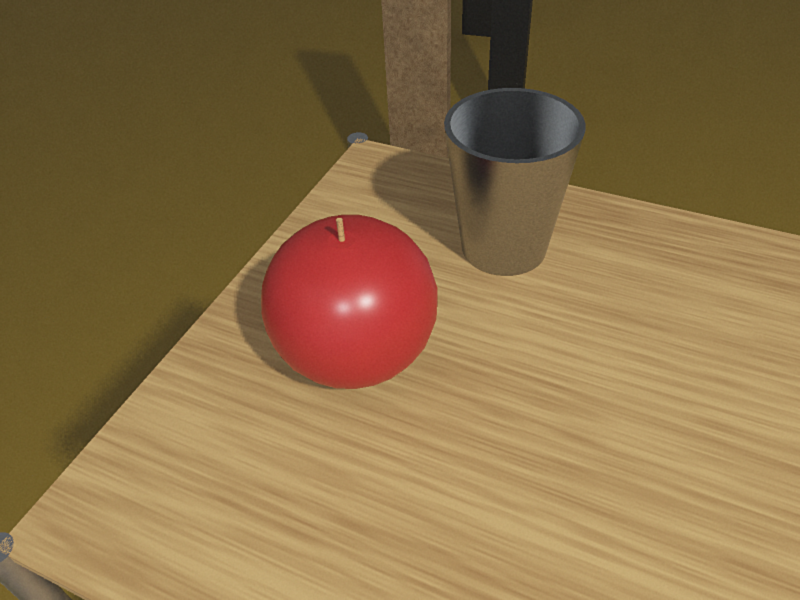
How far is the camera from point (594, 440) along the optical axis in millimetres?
294

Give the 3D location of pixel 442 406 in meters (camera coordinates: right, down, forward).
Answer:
(0.019, 0.047, 0.309)

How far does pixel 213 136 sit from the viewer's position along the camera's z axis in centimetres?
270.3

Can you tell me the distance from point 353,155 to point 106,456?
0.240 meters

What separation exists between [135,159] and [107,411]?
1172 millimetres

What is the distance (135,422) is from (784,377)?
0.949ft

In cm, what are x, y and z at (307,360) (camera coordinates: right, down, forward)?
(-3.7, 2.4, 28.2)

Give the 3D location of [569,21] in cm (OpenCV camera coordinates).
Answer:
(79.1, -129.9, 326.9)

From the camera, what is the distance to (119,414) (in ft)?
1.030

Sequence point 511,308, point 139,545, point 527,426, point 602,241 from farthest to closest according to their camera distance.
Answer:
point 602,241
point 511,308
point 527,426
point 139,545

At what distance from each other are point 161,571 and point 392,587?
8.7 centimetres

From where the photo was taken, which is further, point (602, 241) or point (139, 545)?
point (602, 241)

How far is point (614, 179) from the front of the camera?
94.49 inches

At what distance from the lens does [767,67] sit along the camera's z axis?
2890mm

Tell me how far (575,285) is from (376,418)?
12.8 cm

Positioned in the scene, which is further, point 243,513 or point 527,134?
point 527,134

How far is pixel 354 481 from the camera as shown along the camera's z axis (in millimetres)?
285

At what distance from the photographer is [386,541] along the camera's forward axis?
0.875ft

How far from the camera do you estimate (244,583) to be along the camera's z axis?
0.846 ft

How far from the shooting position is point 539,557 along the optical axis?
26.0 centimetres

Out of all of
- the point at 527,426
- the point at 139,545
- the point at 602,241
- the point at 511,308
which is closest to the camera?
the point at 139,545

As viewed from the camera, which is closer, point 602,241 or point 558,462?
point 558,462

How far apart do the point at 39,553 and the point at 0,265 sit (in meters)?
2.266
